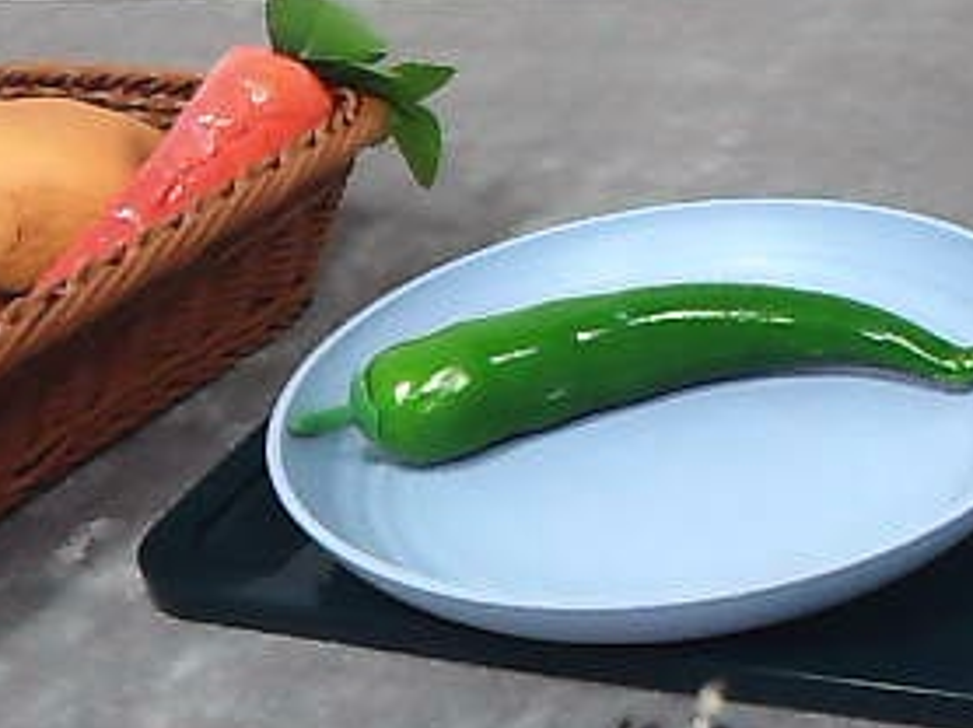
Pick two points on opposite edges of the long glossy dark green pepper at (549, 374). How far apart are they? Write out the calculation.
Physical span ≈ 14.7 cm
Edges: (344, 404), (916, 322)
Span in pixels = √((916 − 344)² + (404 − 322)²) = 578 px
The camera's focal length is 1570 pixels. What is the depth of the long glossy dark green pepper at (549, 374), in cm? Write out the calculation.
Distance from the camera = focal length × physical span / span in pixels = 1570 × 14.7 / 578 = 39.9 cm
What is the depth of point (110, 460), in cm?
44.5
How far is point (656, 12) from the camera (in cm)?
74.8
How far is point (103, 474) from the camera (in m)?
0.438
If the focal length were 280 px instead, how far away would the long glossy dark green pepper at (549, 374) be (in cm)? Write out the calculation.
Distance from the camera = focal length × physical span / span in pixels = 280 × 14.7 / 578 = 7.1 cm
